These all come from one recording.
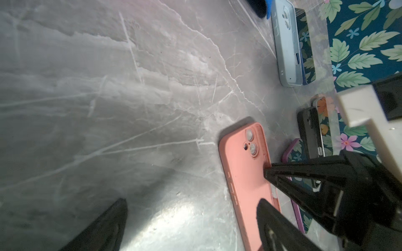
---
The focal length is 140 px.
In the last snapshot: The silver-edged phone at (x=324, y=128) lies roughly 417 mm from the fingertips.
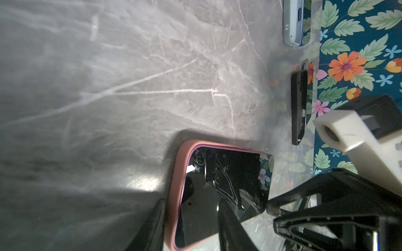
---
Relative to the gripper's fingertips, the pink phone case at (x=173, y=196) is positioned 12 mm to the left, 6 mm up and 4 mm forward.
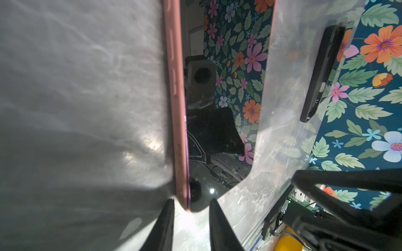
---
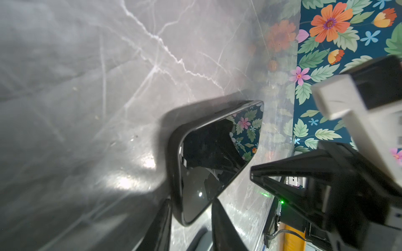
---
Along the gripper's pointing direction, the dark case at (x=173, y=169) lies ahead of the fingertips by 9 mm.
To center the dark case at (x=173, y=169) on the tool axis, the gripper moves 12 mm to the left and 23 mm up.
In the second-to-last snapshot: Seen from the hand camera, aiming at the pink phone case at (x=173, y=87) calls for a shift up.
